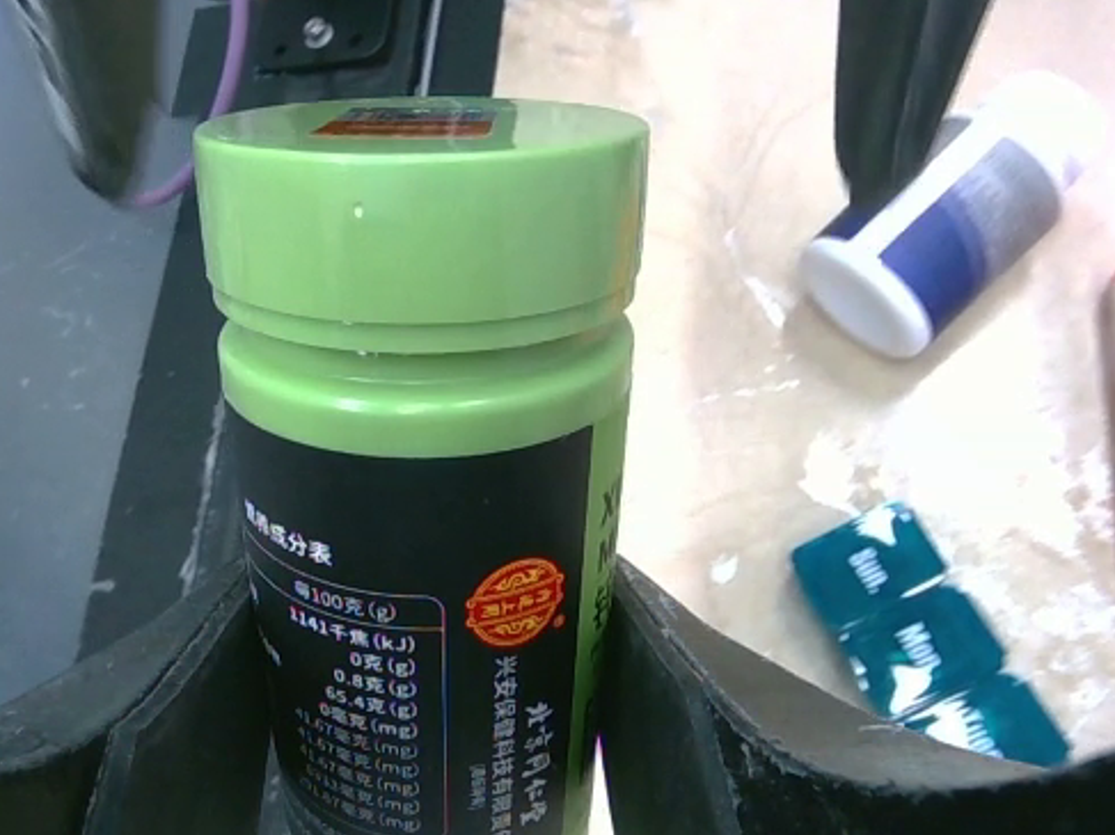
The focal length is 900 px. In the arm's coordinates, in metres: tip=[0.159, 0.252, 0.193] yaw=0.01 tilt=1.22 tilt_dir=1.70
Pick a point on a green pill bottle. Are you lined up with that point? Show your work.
Green pill bottle: pixel (420, 261)
Going straight down, the gripper lands at: (437, 572)
Error right in the picture ≈ 0.023 m
Error up in the picture ≈ 0.014 m
Picture right, in the arm's axes = (cos(yaw), sin(yaw)) = (cos(0.01), sin(0.01)) = (1.000, 0.010)
Picture up, in the arm's axes = (-sin(yaw), cos(yaw)) = (-0.010, 1.000)
Move = error right * picture right + error up * picture up = 0.023 * (1.000, 0.010) + 0.014 * (-0.010, 1.000) = (0.023, 0.014) m
Target = tip + move = (0.159, 0.252) + (0.023, 0.014) = (0.182, 0.266) m
Length of the move = sqrt(0.023^2 + 0.014^2) = 0.027 m
Lined up (within 0.02 m)? 0.027 >= 0.02, so no
